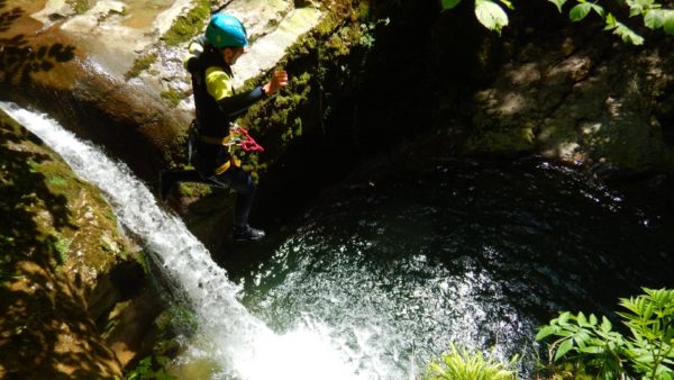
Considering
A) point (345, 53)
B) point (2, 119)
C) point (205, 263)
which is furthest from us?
point (345, 53)

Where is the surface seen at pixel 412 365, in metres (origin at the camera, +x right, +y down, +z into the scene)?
(0.95, 2.20, 5.67)

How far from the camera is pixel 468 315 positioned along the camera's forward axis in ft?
20.5

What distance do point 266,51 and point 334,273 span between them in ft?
11.2

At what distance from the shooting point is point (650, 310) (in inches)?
128

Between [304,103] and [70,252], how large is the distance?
13.0 ft

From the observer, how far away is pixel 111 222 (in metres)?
5.05

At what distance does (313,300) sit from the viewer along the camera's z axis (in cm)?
656

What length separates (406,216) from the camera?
25.7ft

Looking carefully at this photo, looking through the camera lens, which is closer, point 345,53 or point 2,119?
point 2,119

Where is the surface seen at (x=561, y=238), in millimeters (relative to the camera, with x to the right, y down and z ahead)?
(3580, 781, 7230)

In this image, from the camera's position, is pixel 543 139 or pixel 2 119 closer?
pixel 2 119

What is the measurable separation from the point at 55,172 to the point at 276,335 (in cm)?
335

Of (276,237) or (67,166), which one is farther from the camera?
(276,237)

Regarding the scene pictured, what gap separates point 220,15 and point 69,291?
2.86 metres

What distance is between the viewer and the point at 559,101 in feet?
28.9

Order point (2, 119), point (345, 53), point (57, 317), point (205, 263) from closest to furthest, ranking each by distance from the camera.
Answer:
point (57, 317) → point (2, 119) → point (205, 263) → point (345, 53)

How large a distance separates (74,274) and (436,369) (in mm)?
3646

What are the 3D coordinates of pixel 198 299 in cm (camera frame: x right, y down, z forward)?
(-184, 145, 600)

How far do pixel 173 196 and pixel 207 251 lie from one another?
2.93 ft

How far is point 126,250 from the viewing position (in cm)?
496

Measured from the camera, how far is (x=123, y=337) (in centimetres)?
498

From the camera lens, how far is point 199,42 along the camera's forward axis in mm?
4273
